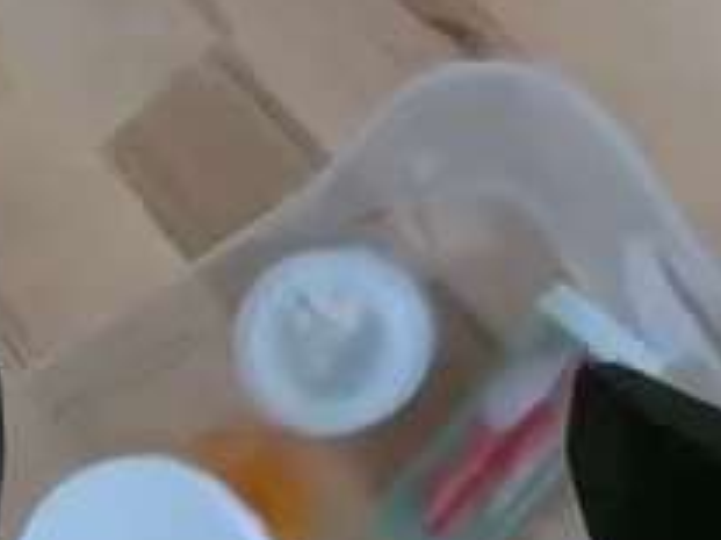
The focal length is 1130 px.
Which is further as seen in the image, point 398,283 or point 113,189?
point 113,189

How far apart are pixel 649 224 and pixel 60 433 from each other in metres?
0.14

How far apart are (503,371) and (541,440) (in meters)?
0.02

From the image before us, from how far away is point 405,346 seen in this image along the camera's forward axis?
18.9 cm

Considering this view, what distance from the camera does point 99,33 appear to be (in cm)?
26.0

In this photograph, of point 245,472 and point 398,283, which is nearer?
point 398,283

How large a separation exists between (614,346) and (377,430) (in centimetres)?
5.8

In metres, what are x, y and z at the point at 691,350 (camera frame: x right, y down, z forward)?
(0.067, 0.016, 0.247)

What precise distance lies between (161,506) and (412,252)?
9.5cm

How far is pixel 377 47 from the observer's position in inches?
9.99

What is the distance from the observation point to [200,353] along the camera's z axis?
10.13 inches

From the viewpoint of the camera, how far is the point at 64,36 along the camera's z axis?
0.856 feet

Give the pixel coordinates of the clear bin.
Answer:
(555, 162)

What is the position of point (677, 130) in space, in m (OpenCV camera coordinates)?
(0.065, -0.030, 0.248)

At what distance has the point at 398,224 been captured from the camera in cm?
25.3

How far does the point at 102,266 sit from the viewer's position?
26.0 centimetres

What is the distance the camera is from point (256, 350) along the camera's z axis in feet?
0.63
